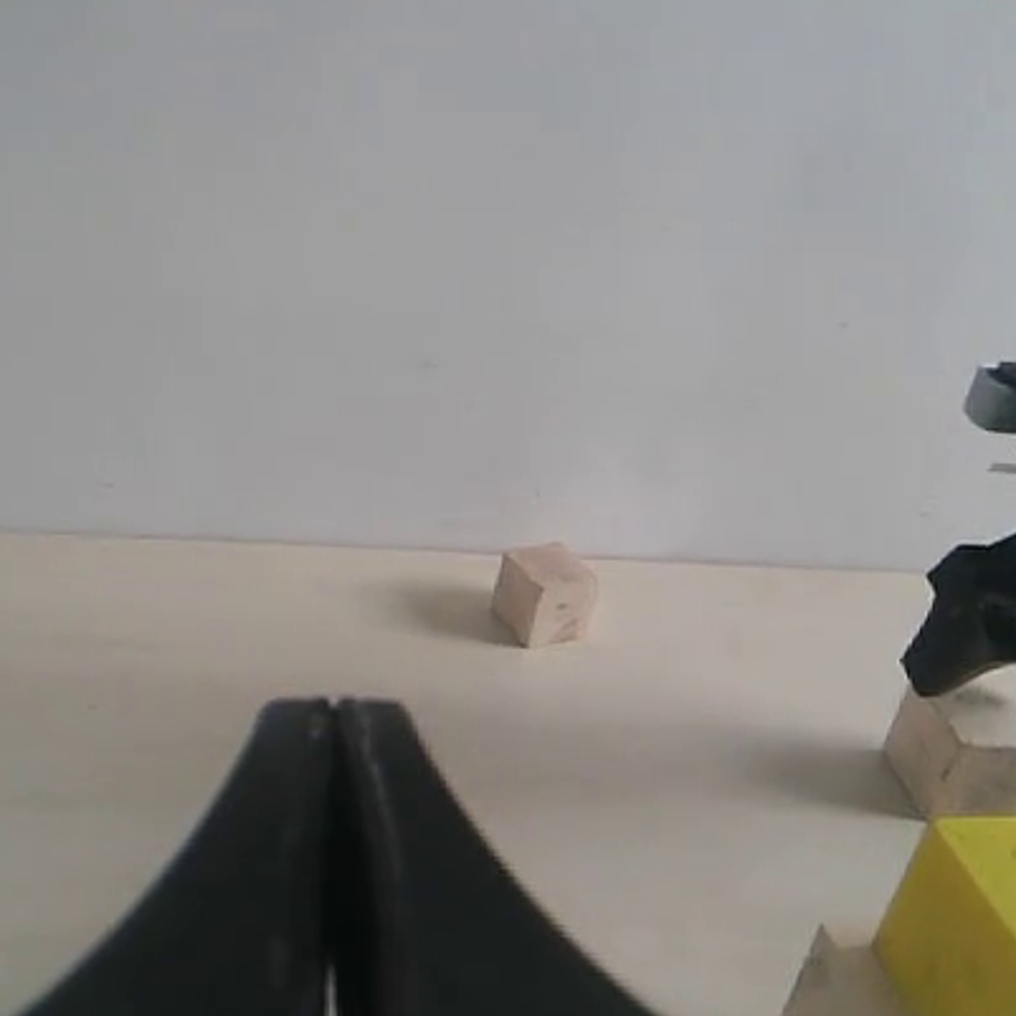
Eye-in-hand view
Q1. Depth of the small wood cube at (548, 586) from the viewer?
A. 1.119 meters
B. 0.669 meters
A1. B

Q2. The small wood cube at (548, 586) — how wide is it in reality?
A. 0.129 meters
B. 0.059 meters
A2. B

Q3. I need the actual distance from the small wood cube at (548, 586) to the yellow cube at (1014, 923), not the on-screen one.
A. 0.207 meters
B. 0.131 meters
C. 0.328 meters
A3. C

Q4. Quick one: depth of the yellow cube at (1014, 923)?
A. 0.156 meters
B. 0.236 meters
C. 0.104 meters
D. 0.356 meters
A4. D

